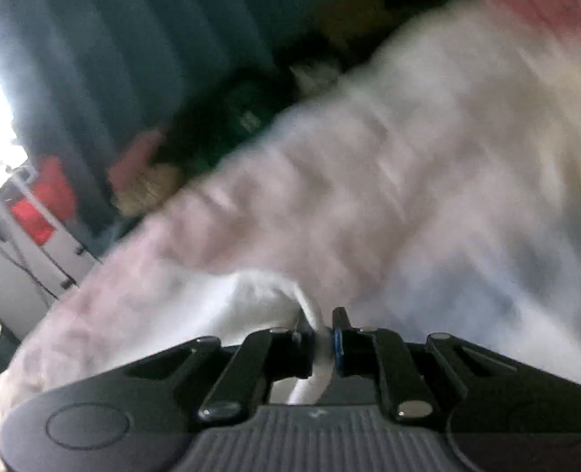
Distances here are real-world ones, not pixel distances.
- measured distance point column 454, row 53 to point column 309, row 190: 30 centimetres
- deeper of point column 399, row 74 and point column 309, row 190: Point column 399, row 74
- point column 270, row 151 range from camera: 37 centimetres
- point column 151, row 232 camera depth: 38 centimetres
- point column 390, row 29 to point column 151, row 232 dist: 108 centimetres
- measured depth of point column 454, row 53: 37 centimetres
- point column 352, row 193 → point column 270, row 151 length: 13 centimetres
